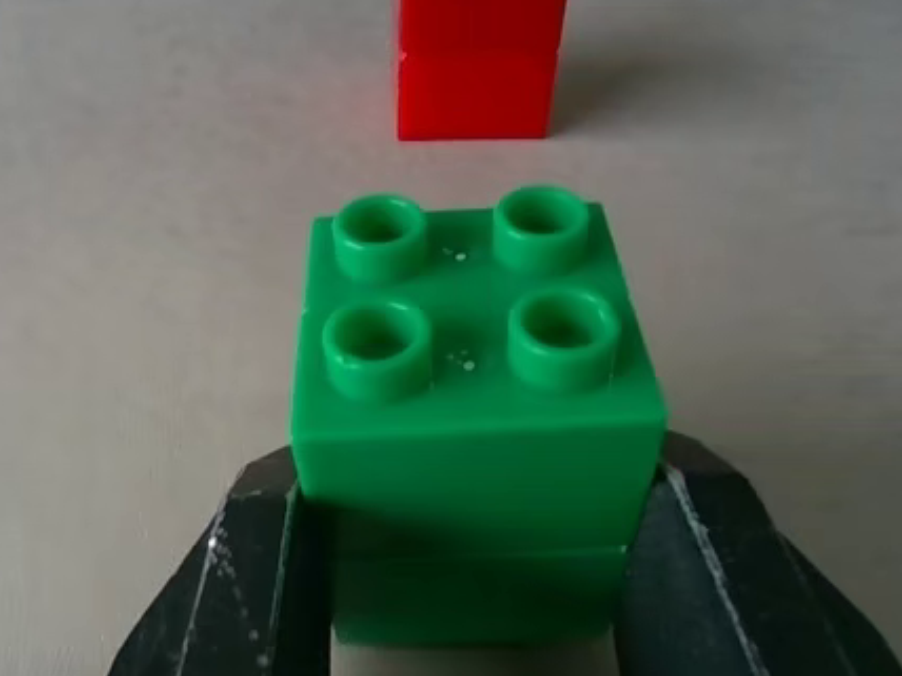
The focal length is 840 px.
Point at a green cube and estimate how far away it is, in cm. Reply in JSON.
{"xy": [481, 411], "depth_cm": 7.3}
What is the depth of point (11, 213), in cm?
15.3
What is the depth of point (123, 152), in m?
0.16
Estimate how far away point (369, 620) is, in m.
0.09
